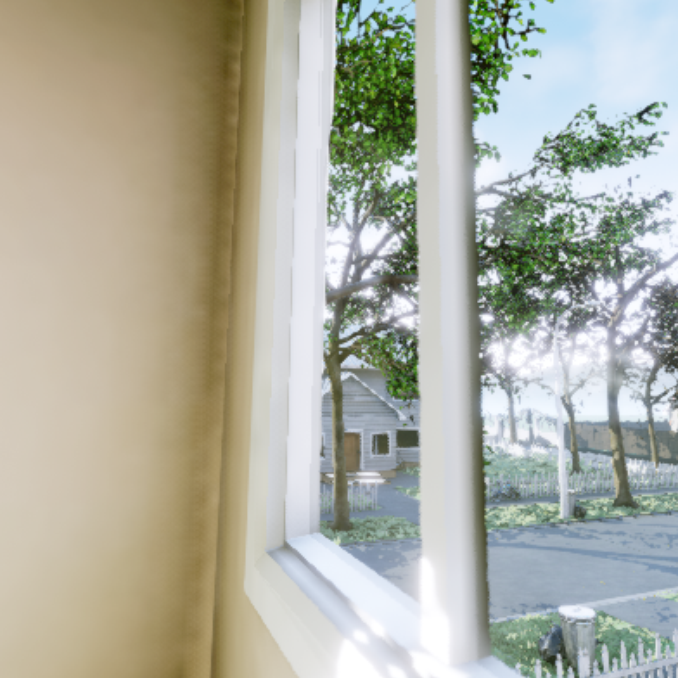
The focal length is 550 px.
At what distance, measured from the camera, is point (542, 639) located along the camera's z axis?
11165 millimetres

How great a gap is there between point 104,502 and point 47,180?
834 millimetres

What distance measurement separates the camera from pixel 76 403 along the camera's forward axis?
1.41 metres

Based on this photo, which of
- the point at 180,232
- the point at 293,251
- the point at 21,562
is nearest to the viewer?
the point at 293,251

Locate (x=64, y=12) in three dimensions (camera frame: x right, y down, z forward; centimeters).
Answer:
(-76, -90, 146)

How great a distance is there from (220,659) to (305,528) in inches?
21.8

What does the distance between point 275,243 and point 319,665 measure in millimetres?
719

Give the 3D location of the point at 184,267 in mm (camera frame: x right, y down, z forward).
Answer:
(-429, -206, 1533)

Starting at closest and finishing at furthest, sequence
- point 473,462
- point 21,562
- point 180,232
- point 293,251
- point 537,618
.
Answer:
point 473,462
point 293,251
point 21,562
point 180,232
point 537,618

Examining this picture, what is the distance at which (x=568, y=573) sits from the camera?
16489 mm

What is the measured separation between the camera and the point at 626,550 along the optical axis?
18794 mm

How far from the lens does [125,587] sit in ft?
4.69

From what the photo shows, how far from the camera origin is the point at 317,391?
109cm

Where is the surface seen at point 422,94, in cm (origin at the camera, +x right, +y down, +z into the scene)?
(10, -30, 65)

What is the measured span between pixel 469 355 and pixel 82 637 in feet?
4.21

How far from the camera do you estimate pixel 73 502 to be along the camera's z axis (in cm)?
140

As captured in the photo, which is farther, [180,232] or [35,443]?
[180,232]

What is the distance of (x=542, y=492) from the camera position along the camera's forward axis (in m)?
28.6

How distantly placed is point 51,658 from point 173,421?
583 mm

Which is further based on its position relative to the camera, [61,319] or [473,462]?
[61,319]

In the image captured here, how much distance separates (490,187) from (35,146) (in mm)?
18846

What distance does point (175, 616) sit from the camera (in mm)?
1468

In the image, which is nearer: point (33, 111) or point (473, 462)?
point (473, 462)
